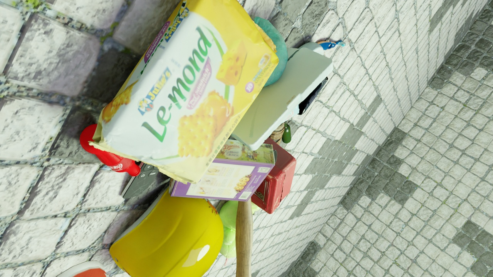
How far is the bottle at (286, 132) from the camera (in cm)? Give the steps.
Edges: (285, 122), (285, 143)
Actual size across the line of sight ~ 5.4 cm
Size in pixels = 143 - 122 = 21 px
Focal length ~ 350 px
Depth = focal length * actual size / size in pixels = 350 * 5.4 / 21 = 90.0 cm
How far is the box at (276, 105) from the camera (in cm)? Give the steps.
Edges: (316, 51), (250, 148)
Actual size across the line of sight ~ 19.2 cm
Size in pixels = sqrt((316 - 250)**2 + (148 - 51)**2) = 117 px
Depth = focal length * actual size / size in pixels = 350 * 19.2 / 117 = 57.4 cm
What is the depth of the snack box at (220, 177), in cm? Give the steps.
Edges: (170, 195), (272, 146)
Actual size across the line of sight ~ 19.0 cm
Size in pixels = sqrt((272 - 170)**2 + (195 - 146)**2) = 113 px
Depth = focal length * actual size / size in pixels = 350 * 19.0 / 113 = 58.8 cm
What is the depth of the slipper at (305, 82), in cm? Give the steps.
Edges: (313, 42), (287, 120)
Actual size across the line of sight ~ 16.6 cm
Size in pixels = sqrt((313 - 287)**2 + (120 - 42)**2) = 82 px
Depth = focal length * actual size / size in pixels = 350 * 16.6 / 82 = 70.9 cm
